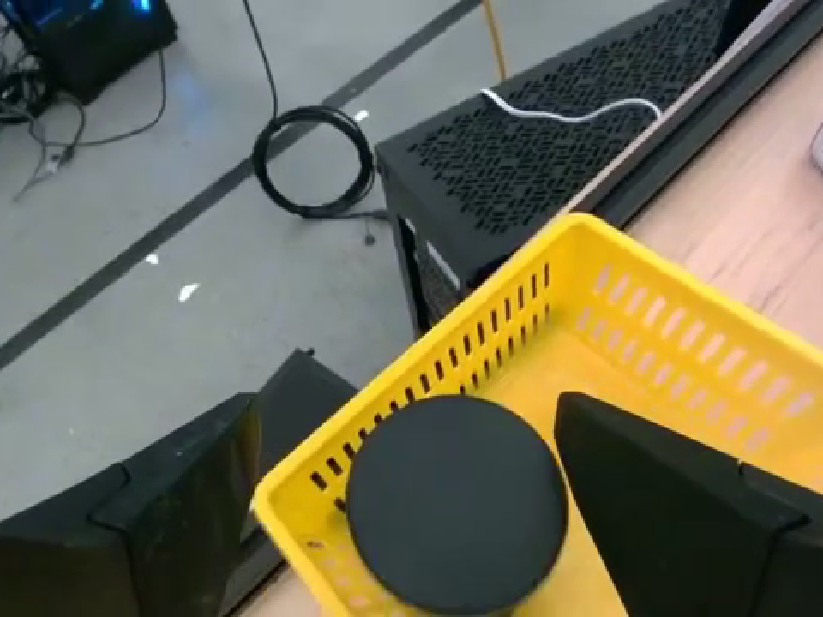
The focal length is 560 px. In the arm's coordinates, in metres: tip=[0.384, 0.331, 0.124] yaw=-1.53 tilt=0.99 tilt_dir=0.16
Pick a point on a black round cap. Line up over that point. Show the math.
Black round cap: pixel (462, 497)
Spot straight below the gripper: (412, 440)
Error right in the image: about 0.010 m
Error up in the image: about -0.012 m
Image right, in the arm's axes = (cos(yaw), sin(yaw)) = (cos(-1.53), sin(-1.53)) = (0.041, -0.999)
Image up, in the arm's axes = (-sin(yaw), cos(yaw)) = (0.999, 0.041)
Move = error right * image right + error up * image up = 0.010 * (0.041, -0.999) + (-0.012) * (0.999, 0.041) = (-0.012, -0.010) m
Goal = tip + move = (0.384, 0.331) + (-0.012, -0.010) = (0.372, 0.321) m
Length of the move = sqrt((-0.012)^2 + (-0.010)^2) = 0.016 m
Lined up before the move (within 0.02 m)? 0.016 < 0.02, so yes
